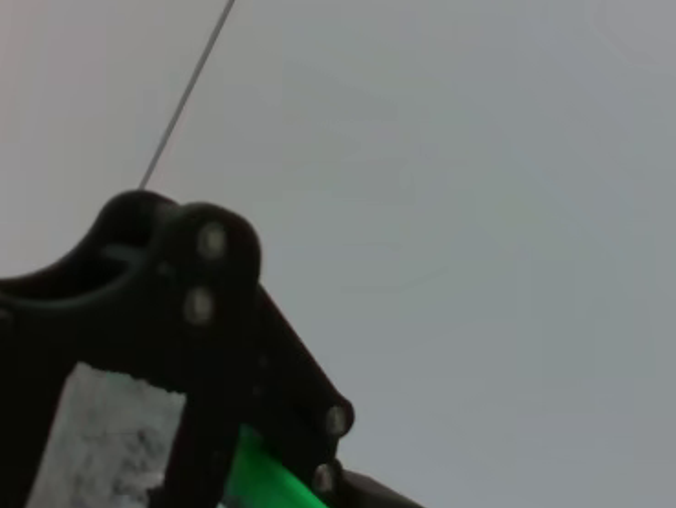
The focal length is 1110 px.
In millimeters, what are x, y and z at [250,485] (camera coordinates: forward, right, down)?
(225, -18, 47)

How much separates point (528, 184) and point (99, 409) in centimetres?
32.6

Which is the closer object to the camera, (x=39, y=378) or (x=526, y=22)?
(x=39, y=378)

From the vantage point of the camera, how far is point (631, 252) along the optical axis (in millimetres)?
451

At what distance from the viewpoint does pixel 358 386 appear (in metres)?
0.501

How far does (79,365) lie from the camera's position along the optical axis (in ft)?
0.579

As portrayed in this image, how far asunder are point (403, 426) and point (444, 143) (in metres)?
0.127

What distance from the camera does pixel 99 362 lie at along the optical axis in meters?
0.179

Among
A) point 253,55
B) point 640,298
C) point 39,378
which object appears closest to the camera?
point 39,378

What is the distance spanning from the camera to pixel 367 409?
1.628 feet

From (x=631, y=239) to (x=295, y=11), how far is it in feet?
0.684

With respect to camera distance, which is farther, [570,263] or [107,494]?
[570,263]

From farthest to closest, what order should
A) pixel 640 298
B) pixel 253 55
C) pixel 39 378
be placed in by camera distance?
1. pixel 253 55
2. pixel 640 298
3. pixel 39 378

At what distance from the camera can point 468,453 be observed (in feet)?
1.540

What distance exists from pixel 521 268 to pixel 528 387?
0.050 metres

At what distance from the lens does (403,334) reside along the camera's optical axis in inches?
19.46

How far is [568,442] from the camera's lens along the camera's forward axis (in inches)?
17.69

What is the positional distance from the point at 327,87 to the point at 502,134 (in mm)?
97

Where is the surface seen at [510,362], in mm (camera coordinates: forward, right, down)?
(468, 72, 45)

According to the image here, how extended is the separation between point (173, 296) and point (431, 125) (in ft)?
1.091

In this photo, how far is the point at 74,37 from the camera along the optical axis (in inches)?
24.92

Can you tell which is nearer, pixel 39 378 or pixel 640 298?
pixel 39 378

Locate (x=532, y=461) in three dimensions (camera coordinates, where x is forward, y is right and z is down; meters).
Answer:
(0.456, 0.078, 0.084)
